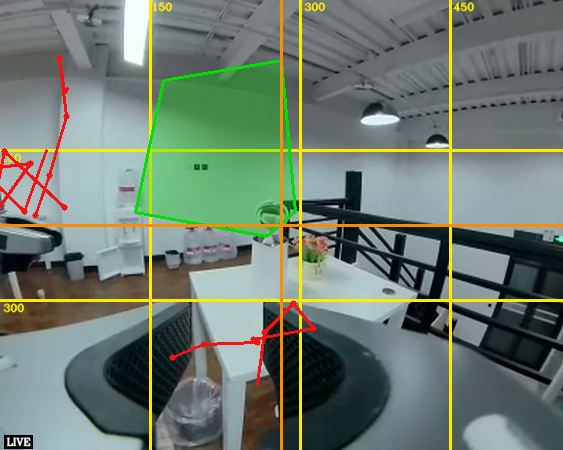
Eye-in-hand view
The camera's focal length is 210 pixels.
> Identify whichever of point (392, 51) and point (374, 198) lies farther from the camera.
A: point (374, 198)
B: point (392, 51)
A
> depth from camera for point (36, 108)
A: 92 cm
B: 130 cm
B
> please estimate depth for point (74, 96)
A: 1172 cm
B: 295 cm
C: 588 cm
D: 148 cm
D
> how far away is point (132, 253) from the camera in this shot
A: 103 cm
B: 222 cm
B
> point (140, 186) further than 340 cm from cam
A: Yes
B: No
B
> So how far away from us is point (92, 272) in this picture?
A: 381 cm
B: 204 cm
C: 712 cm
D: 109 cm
B
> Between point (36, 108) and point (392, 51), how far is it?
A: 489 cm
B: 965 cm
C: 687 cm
A
